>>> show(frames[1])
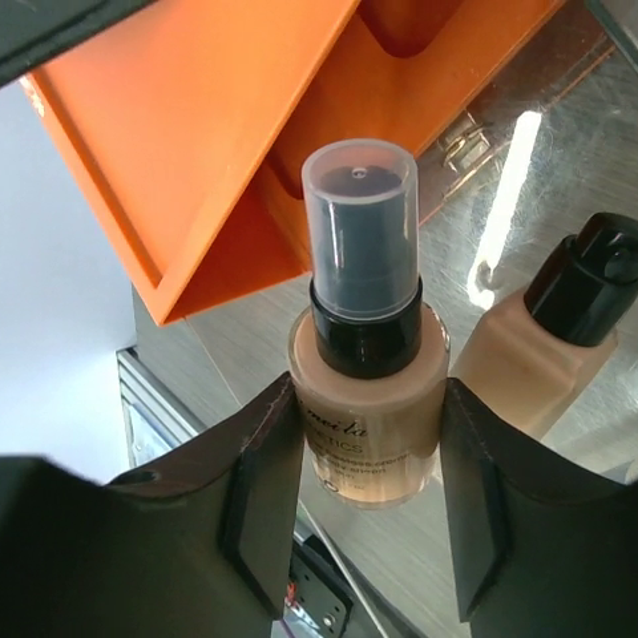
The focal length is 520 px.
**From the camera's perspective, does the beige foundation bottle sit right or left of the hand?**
right

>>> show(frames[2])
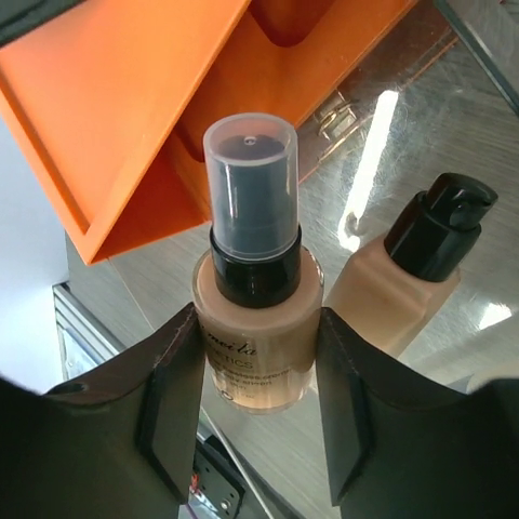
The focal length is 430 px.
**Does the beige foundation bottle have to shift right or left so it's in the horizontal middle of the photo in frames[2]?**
left

